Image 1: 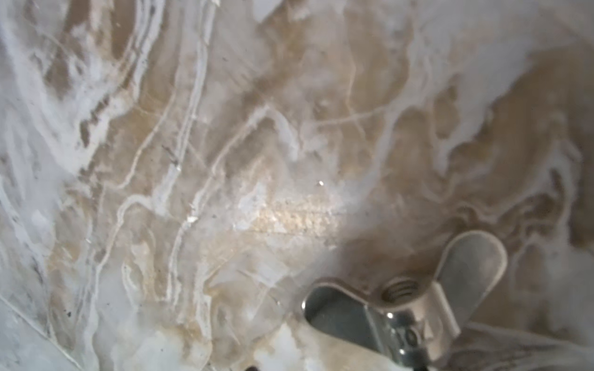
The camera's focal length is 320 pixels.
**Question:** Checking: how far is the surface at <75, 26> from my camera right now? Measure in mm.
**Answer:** 112 millimetres.

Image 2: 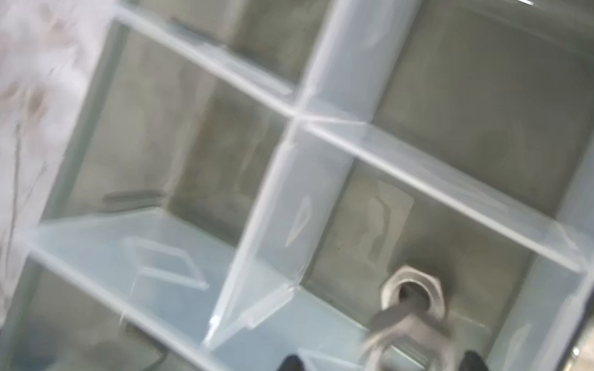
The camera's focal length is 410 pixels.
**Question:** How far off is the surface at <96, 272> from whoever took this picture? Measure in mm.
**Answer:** 137 millimetres.

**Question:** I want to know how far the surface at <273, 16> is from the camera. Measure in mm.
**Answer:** 163 millimetres.

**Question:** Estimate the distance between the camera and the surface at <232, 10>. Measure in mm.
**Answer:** 167 millimetres.

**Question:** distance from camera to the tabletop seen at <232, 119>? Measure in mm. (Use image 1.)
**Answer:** 98 millimetres.

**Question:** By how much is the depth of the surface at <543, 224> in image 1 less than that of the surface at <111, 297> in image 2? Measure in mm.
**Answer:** 60 millimetres.

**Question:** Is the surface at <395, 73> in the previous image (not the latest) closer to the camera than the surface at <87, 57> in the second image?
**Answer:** Yes.

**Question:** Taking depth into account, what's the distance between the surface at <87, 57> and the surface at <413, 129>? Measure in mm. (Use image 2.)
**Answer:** 160 millimetres.

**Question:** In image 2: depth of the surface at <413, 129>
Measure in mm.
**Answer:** 141 millimetres.

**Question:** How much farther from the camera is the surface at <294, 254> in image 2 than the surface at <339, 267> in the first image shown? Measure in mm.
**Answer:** 45 millimetres.

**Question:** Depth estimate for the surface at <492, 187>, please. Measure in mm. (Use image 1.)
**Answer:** 72 millimetres.

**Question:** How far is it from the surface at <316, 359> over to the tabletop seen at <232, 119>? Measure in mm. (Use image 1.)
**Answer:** 85 millimetres.

